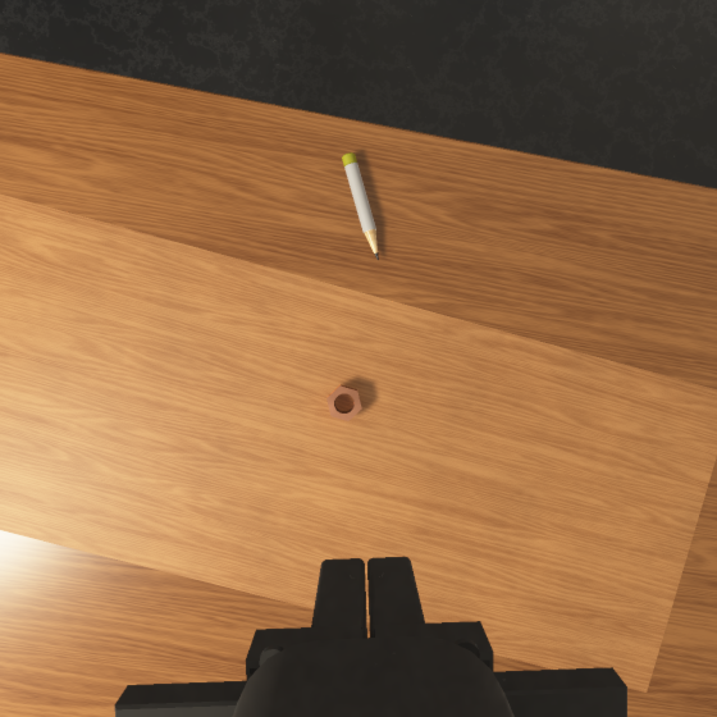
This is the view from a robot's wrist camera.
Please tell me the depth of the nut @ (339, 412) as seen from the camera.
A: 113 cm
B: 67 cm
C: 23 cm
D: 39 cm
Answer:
D: 39 cm
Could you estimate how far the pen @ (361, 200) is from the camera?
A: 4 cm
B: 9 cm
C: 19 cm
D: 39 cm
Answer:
D: 39 cm
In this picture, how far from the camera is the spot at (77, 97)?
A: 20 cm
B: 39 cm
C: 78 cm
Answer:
B: 39 cm
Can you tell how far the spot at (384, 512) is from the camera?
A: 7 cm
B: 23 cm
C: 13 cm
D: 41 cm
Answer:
D: 41 cm
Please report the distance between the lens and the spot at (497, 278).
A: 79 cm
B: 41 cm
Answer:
B: 41 cm
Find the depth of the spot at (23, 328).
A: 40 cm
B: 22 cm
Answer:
A: 40 cm
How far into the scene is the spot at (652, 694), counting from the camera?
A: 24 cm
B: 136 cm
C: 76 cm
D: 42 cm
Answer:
D: 42 cm
